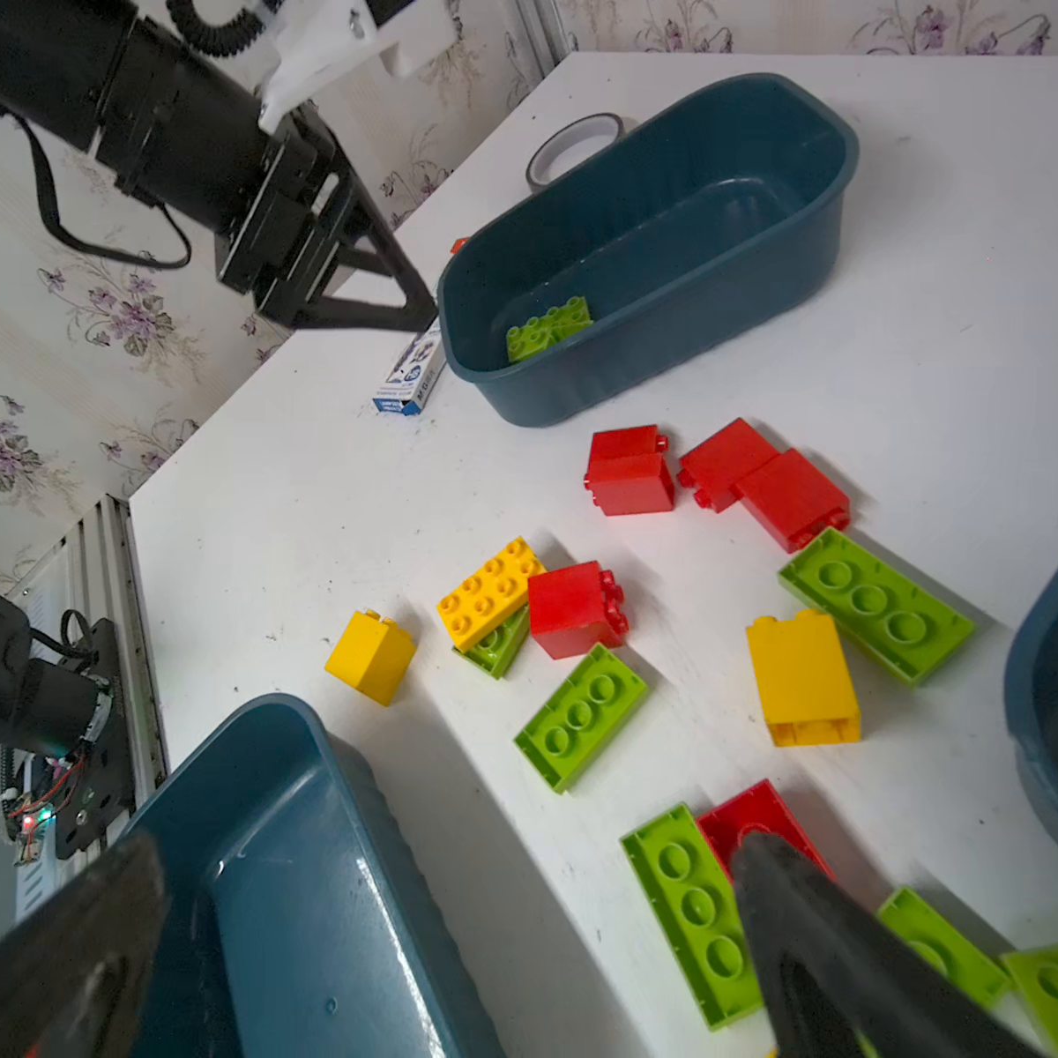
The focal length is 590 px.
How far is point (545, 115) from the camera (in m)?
0.63
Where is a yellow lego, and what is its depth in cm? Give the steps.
Position in the image: (810, 707)
Edges: (792, 620), (818, 744)
Size in pixels = sqrt((818 - 792)**2 + (744 - 620)**2) = 127 px
Physical size ~ 4.9 cm
Distance = focal length * physical size / size in pixels = 590 * 4.9 / 127 = 22.8 cm
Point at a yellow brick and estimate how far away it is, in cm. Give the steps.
Position in the image: (375, 648)
Edges: (342, 637), (404, 673)
Size in pixels = sqrt((404 - 342)**2 + (673 - 637)**2) = 72 px
Physical size ~ 4.3 cm
Distance = focal length * physical size / size in pixels = 590 * 4.3 / 72 = 35.2 cm
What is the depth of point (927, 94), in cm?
38.2
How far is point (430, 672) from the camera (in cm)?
35.9
